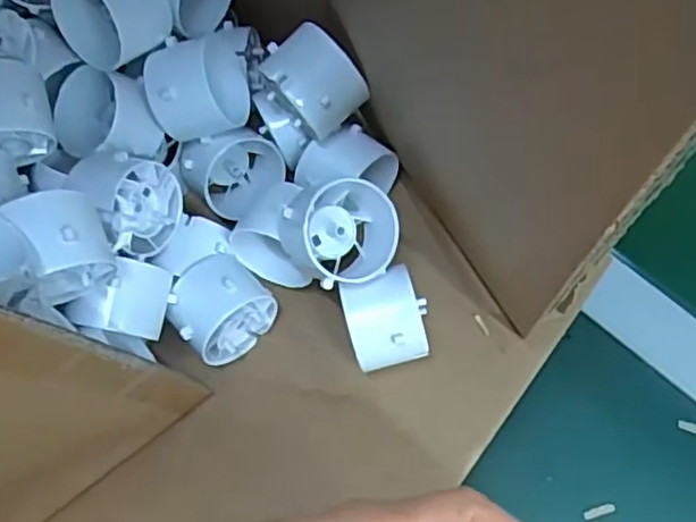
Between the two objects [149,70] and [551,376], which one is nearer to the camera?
[149,70]

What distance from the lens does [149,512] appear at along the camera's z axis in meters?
0.395

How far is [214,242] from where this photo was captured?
38.0 cm

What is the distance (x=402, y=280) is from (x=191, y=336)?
0.112m

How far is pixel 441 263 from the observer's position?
0.390 metres

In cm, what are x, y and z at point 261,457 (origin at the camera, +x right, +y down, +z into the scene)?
(-4.9, 11.2, 40.0)

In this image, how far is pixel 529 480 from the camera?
0.397m

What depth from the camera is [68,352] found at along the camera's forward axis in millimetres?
243

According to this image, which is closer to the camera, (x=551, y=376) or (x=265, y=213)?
(x=265, y=213)

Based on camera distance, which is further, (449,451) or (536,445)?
(536,445)

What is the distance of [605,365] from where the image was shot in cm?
40.9

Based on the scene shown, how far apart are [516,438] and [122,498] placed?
222 millimetres

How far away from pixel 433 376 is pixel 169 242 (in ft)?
0.512

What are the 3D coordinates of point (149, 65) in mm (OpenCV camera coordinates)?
(-101, -100, 358)

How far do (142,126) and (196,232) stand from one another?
0.210 ft

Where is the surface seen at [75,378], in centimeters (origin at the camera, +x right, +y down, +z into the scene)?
(-10.1, 4.3, 26.0)

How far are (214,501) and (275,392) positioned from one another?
2.89 inches

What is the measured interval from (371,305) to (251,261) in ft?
0.274

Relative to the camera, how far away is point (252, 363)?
1.281ft

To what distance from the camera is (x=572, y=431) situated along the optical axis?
40.3cm

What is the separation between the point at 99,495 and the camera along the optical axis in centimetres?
38.2
